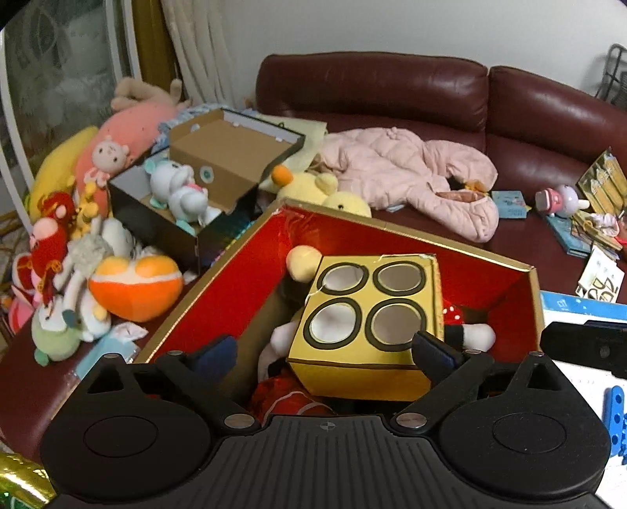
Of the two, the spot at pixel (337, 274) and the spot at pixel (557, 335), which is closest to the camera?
The spot at pixel (557, 335).

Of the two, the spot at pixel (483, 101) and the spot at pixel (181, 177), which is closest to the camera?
The spot at pixel (181, 177).

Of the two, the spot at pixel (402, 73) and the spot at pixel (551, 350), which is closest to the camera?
The spot at pixel (551, 350).

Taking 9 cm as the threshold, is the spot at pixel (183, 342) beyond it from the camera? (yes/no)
Yes.

